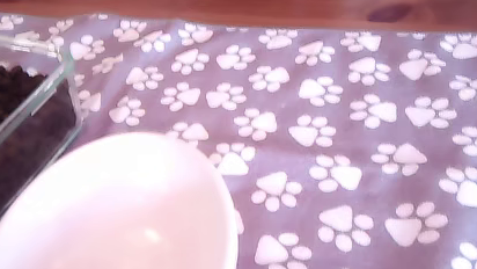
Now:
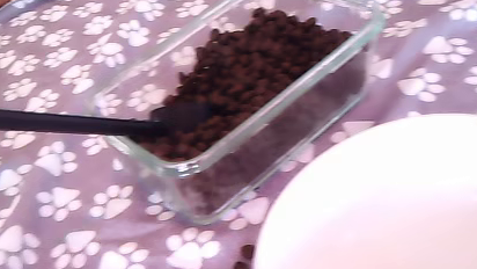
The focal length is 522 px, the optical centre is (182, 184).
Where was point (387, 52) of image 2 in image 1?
[95, 88]
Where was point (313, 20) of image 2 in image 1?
[18, 68]
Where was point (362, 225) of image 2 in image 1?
[75, 245]
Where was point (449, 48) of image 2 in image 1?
[145, 76]
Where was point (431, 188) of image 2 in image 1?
[119, 199]
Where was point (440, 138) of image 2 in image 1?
[113, 156]
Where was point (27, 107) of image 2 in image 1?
out of view
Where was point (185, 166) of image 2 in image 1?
out of view
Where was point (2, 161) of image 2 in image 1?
out of view
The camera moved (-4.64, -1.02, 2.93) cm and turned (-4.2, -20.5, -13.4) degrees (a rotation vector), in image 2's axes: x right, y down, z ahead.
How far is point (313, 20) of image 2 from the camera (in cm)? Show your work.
In image 1: (18, 68)
Lens distortion: small
With the camera's turn undone = (18, 68) rotated by (4.2, 20.5, 13.4) degrees = (242, 19)
Disparity in x = 242 - 313 = -71 px
Pixels from centre = 242 - 182 = 60 px
Depth = (focal length · move right - pixels from centre · move ahead) / disparity = (522 · (-4.64) - 60 · 2.93) / (-71) = (-2422.08 - 175.8) / (-71) = -2597.88 / (-71) = 36.6 cm
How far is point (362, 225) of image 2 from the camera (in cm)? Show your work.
In image 1: (75, 245)
Lens distortion: small
With the camera's turn undone = (75, 245) rotated by (4.2, 20.5, 13.4) degrees = (256, 202)
Disparity in x = 256 - 362 = -106 px
Pixels from centre = 256 - 182 = 74 px
Depth = (focal length · move right - pixels from centre · move ahead) / disparity = (522 · (-4.64) - 74 · 2.93) / (-106) = (-2422.08 - 216.82) / (-106) = -2638.9 / (-106) = 24.9 cm
